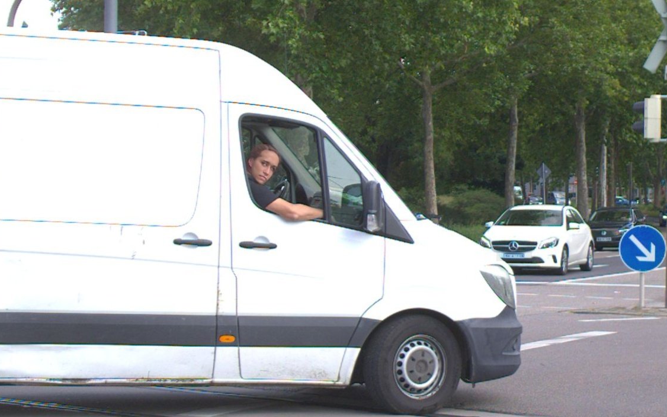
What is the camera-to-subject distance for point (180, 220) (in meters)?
13.2

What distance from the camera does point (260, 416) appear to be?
539 inches

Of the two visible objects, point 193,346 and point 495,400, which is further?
point 495,400

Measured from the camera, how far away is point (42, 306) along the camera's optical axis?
1297cm

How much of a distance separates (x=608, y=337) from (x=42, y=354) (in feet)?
29.4

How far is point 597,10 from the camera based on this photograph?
61.6m

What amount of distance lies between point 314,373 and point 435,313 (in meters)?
0.93

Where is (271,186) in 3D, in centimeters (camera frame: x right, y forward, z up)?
(-46, 1485, 16)

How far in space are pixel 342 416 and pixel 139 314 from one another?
1615 mm

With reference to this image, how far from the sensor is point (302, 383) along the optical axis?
44.2ft

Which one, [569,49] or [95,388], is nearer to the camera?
[95,388]

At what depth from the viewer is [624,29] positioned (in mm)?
70591

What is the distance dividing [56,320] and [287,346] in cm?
155

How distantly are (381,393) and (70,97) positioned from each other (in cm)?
287

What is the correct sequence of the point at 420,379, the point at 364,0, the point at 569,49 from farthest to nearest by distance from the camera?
the point at 569,49, the point at 364,0, the point at 420,379

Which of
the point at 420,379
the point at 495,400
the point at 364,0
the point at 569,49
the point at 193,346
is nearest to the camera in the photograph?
the point at 193,346

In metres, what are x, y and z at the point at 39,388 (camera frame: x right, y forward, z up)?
(-1.89, 13.08, -1.15)

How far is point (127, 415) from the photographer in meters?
13.8

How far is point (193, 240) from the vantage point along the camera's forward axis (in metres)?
13.2

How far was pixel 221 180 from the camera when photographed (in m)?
13.4

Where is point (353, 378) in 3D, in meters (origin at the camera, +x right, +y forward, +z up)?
(0.14, 13.52, -1.13)

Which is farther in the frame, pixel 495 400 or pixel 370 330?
pixel 495 400

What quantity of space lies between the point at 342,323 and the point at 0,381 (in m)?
2.27
